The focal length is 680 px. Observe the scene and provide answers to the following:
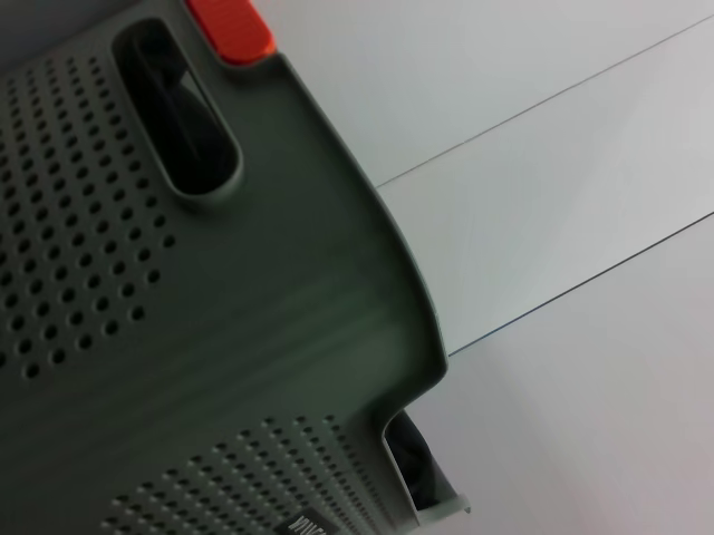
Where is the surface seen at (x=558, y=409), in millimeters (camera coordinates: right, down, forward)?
(257, 171, 842)

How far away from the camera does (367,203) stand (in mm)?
239

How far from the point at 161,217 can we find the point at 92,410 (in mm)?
73

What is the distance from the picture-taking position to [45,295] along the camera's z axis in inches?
9.76

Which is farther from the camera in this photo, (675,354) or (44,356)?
(675,354)

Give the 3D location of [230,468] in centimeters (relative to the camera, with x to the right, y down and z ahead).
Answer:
(-4.7, 7.8, 27.0)

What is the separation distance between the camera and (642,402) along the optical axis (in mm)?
839

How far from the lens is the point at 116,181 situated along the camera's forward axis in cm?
26.5

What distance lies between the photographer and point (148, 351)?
23.6 cm

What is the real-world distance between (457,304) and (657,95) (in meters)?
0.301

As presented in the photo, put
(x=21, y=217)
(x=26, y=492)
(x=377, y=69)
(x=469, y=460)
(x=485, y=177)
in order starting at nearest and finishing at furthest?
1. (x=26, y=492)
2. (x=21, y=217)
3. (x=377, y=69)
4. (x=485, y=177)
5. (x=469, y=460)

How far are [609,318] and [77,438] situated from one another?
2.567 feet

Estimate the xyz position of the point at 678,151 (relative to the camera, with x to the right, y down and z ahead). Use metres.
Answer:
(0.364, -0.133, 0.760)

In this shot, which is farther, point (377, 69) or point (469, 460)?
point (469, 460)

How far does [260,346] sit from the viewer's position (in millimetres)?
239

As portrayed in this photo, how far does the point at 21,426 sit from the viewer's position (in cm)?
23.1

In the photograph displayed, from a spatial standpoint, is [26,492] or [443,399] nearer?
[26,492]

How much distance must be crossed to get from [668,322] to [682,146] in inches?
9.59

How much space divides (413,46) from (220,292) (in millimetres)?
308

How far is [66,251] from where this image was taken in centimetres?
25.5

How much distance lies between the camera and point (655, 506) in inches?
31.03

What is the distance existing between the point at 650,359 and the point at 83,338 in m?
0.785

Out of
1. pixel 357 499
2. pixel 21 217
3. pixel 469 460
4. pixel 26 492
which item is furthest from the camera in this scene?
pixel 469 460
